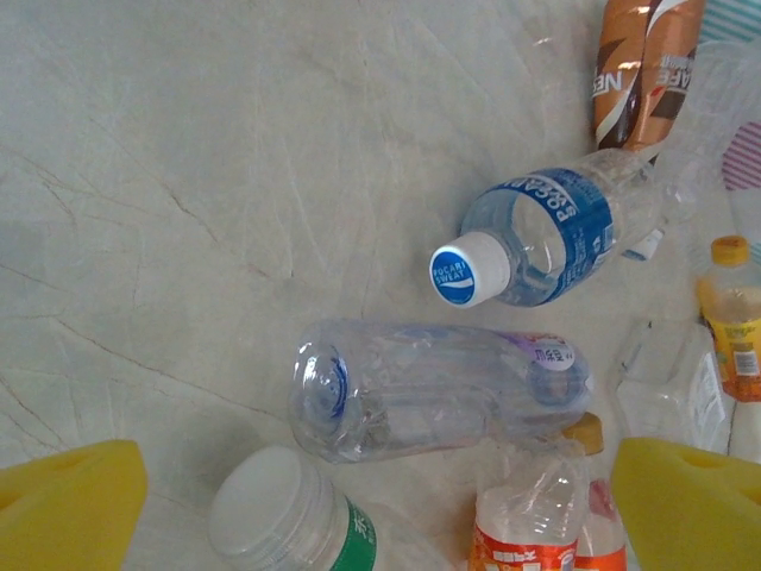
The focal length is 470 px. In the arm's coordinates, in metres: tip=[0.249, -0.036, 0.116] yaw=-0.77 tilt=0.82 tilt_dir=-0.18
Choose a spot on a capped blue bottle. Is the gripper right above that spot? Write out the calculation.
Capped blue bottle: pixel (535, 232)
Spot straight below the gripper: (192, 379)
Error right in the image: about 0.132 m
Error up in the image: about 0.055 m
Image right, in the arm's axes = (cos(yaw), sin(yaw)) = (cos(-0.77), sin(-0.77)) = (0.718, -0.696)
Image up, in the arm's axes = (-sin(yaw), cos(yaw)) = (0.696, 0.718)
Move = error right * image right + error up * image up = 0.132 * (0.718, -0.696) + 0.055 * (0.696, 0.718) = (0.133, -0.052) m
Goal = tip + move = (0.249, -0.036) + (0.133, -0.052) = (0.382, -0.088) m
Distance to move = sqrt(0.133^2 + (-0.052)^2) = 0.143 m
Lined up (within 0.02 m)? 0.143 >= 0.02, so no
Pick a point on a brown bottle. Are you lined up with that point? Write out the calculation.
Brown bottle: pixel (642, 71)
Spot straight below the gripper: (192, 379)
Error right in the image: about 0.268 m
Error up in the image: about 0.166 m
Image right, in the arm's axes = (cos(yaw), sin(yaw)) = (cos(-0.77), sin(-0.77)) = (0.718, -0.696)
Image up, in the arm's axes = (-sin(yaw), cos(yaw)) = (0.696, 0.718)
Move = error right * image right + error up * image up = 0.268 * (0.718, -0.696) + 0.166 * (0.696, 0.718) = (0.308, -0.067) m
Goal = tip + move = (0.249, -0.036) + (0.308, -0.067) = (0.557, -0.103) m
Distance to move = sqrt(0.308^2 + (-0.067)^2) = 0.315 m
Lined up (within 0.02 m)? 0.315 >= 0.02, so no
